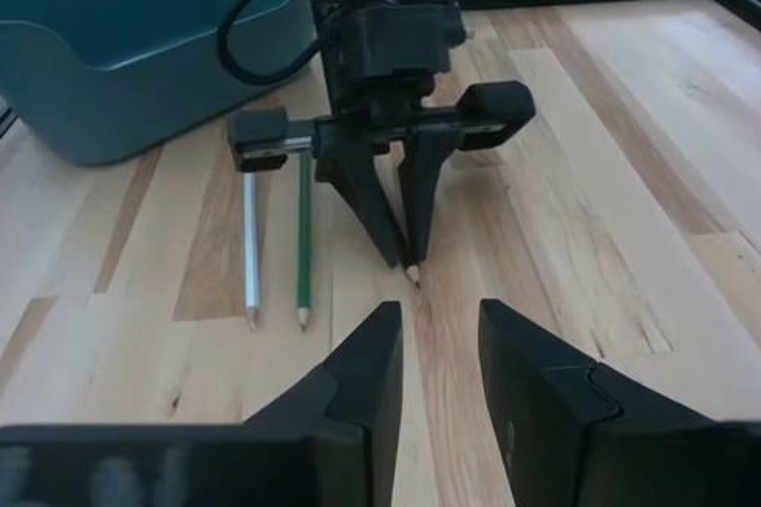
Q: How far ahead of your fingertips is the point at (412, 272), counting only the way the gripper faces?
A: 176 mm
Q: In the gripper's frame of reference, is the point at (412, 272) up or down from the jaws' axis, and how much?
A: 72 mm down
